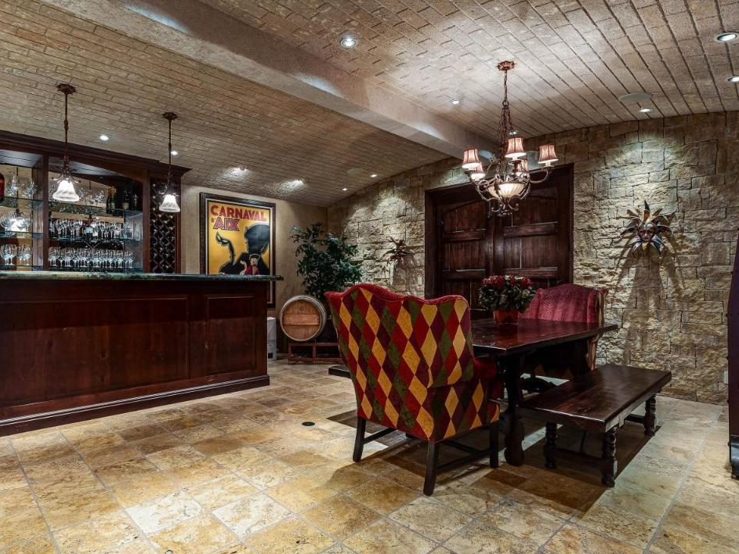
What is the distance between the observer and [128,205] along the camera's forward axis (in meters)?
5.44

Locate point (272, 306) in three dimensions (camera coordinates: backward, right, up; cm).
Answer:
(-724, -164, -50)

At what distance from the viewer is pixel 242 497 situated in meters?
2.15

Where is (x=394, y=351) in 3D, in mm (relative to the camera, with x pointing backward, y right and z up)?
(-2229, 120, -377)

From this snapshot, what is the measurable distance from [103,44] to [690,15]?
4.01m

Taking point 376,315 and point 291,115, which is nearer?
point 376,315

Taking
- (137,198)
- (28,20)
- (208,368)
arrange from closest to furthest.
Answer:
(28,20) → (208,368) → (137,198)

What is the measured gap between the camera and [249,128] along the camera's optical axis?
196 inches

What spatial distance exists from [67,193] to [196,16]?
2.04 meters

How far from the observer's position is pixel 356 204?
756 centimetres

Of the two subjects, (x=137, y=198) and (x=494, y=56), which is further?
(x=137, y=198)

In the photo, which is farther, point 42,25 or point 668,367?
point 668,367

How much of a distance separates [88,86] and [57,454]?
3.08 meters

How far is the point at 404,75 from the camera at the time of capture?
390 cm

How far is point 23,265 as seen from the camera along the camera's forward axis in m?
4.59

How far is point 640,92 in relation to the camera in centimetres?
411

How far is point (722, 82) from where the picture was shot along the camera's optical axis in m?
3.84

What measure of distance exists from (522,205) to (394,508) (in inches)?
182

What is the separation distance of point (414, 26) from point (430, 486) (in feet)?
9.63

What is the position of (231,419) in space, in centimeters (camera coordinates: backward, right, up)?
(-342, -111, -114)

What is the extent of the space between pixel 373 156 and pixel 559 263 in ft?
9.07

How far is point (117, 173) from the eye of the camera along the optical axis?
5.30m

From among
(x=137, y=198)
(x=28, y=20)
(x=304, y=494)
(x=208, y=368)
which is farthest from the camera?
(x=137, y=198)
